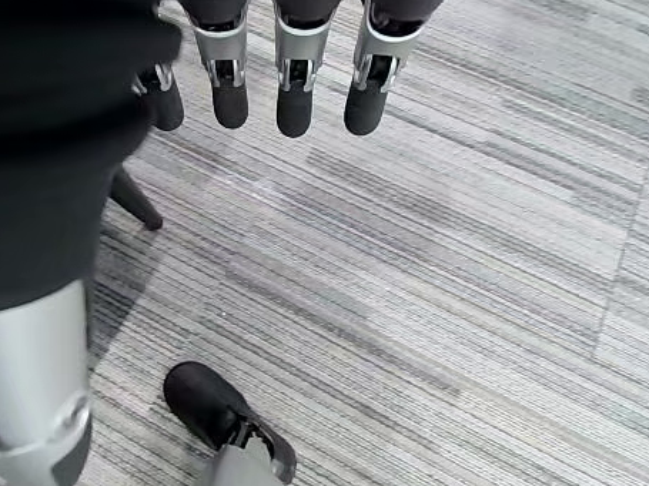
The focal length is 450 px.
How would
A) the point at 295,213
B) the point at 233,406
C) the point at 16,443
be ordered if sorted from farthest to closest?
the point at 295,213 → the point at 233,406 → the point at 16,443

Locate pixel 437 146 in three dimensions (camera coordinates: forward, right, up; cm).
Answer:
(66.3, 15.8, 13.9)

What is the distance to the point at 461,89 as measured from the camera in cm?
69.3

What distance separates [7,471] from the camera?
0.284 ft

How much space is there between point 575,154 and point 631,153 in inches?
3.01

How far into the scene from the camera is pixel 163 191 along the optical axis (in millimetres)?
603

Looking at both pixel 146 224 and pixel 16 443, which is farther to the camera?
pixel 146 224

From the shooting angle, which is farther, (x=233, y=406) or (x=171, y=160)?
(x=171, y=160)

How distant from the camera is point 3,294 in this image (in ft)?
0.198

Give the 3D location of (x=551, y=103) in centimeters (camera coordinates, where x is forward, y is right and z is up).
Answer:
(69.8, 32.4, 20.3)

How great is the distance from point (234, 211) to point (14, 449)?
0.534 metres

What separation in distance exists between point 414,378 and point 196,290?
0.292 meters

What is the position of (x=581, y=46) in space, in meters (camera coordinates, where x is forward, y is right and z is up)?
(0.731, 0.383, 0.299)

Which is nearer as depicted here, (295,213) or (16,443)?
(16,443)

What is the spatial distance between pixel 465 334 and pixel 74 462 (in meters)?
0.551

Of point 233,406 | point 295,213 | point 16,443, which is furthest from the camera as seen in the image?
point 295,213

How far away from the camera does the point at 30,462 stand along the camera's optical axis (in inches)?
3.41

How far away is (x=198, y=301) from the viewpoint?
56.7cm

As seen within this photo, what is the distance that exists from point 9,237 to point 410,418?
1.843 ft

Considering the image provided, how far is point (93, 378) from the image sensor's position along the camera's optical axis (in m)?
0.527

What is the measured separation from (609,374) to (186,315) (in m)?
0.520

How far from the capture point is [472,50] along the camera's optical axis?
0.714m

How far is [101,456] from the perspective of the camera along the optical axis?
502 millimetres
